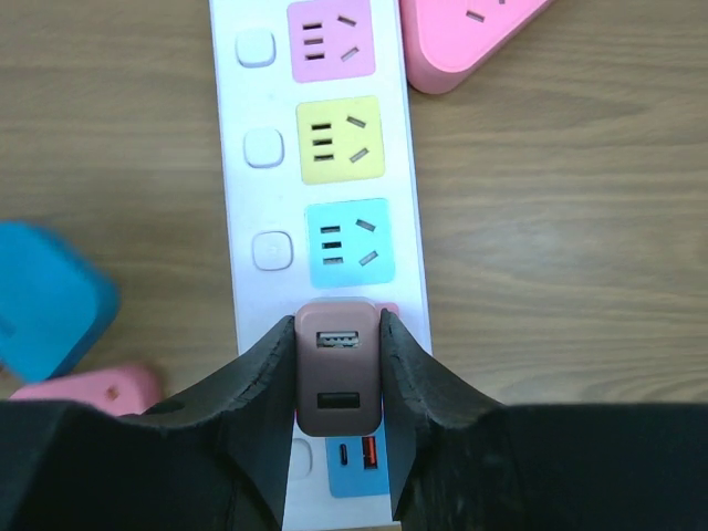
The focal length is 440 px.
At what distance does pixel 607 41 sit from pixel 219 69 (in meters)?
0.175

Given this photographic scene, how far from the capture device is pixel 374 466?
0.169 m

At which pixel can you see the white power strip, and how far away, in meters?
(238, 166), 0.173 meters

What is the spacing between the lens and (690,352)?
19.8 cm

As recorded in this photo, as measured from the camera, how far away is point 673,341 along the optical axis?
19.8 centimetres

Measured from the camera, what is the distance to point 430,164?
0.203m

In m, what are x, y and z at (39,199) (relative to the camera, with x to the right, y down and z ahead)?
(-0.154, -0.033, 0.209)

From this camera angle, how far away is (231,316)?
206 mm

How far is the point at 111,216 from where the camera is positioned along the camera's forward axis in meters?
0.208

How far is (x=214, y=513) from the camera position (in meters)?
0.061

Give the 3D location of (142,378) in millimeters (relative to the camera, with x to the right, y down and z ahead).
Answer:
(-97, 50, 196)

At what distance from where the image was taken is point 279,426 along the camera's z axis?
9.8 centimetres

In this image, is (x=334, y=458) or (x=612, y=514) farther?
(x=334, y=458)

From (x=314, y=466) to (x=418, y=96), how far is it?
0.549 ft

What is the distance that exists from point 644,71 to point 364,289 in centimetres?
16.6

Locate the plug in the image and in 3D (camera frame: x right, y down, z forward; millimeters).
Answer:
(337, 389), at (-5, 36, 130)

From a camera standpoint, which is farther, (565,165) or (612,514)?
(565,165)

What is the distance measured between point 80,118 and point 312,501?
20.4 centimetres
